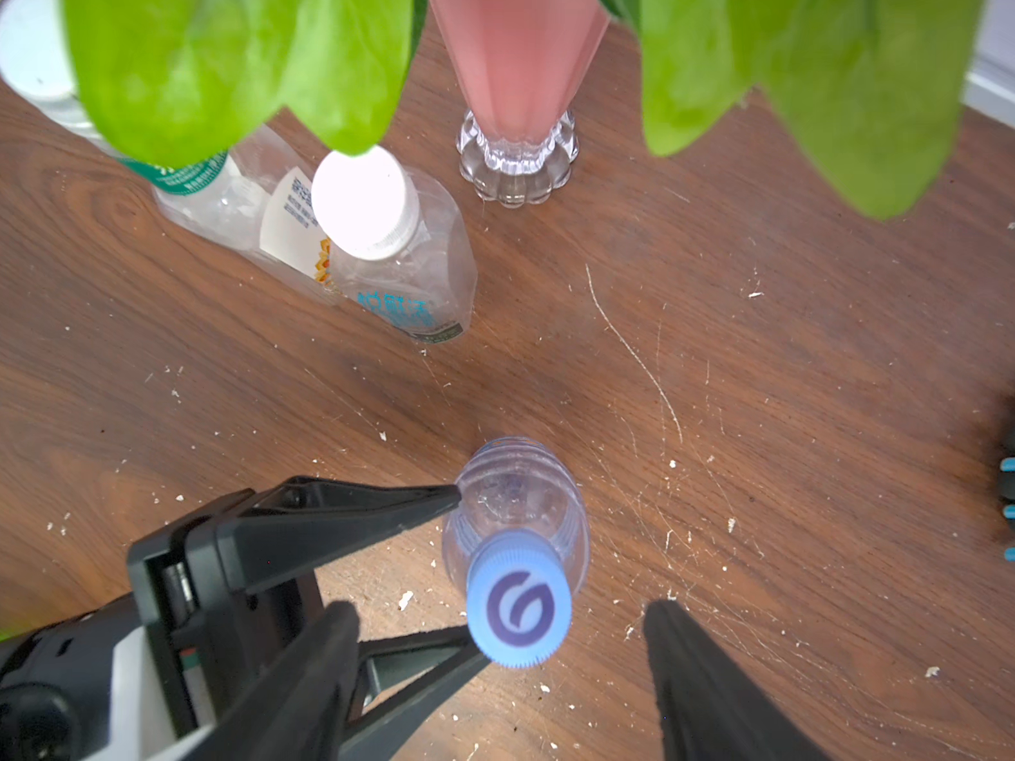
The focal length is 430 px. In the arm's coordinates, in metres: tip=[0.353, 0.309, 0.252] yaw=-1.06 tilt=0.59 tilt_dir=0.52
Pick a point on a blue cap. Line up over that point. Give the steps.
Blue cap: pixel (520, 604)
Where the gripper would land: (487, 577)
Gap right in the image: about 0.009 m
Gap up in the image: about -0.006 m
Image right, in the arm's axes = (cos(yaw), sin(yaw)) = (cos(-1.06), sin(-1.06)) = (0.489, -0.872)
Image up, in the arm's axes = (-sin(yaw), cos(yaw)) = (0.872, 0.489)
Move = gap right * image right + gap up * image up = 0.009 * (0.489, -0.872) + (-0.006) * (0.872, 0.489) = (-0.001, -0.011) m
Goal = tip + move = (0.353, 0.309) + (-0.001, -0.011) = (0.352, 0.298) m
Distance to move = sqrt((-0.001)^2 + (-0.011)^2) = 0.011 m
Already lined up (within 0.02 m)? 0.011 < 0.02, so yes
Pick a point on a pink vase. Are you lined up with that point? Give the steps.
Pink vase: pixel (524, 38)
Where the gripper would land: (487, 577)
Gap right in the image: about 0.014 m
Gap up in the image: about 0.191 m
Image right, in the arm's axes = (cos(yaw), sin(yaw)) = (cos(-1.06), sin(-1.06)) = (0.489, -0.872)
Image up, in the arm's axes = (-sin(yaw), cos(yaw)) = (0.872, 0.489)
Move = gap right * image right + gap up * image up = 0.014 * (0.489, -0.872) + 0.191 * (0.872, 0.489) = (0.173, 0.081) m
Goal = tip + move = (0.353, 0.309) + (0.173, 0.081) = (0.526, 0.390) m
Distance to move = sqrt(0.173^2 + 0.081^2) = 0.191 m
Lined up (within 0.02 m)? 0.191 >= 0.02, so no
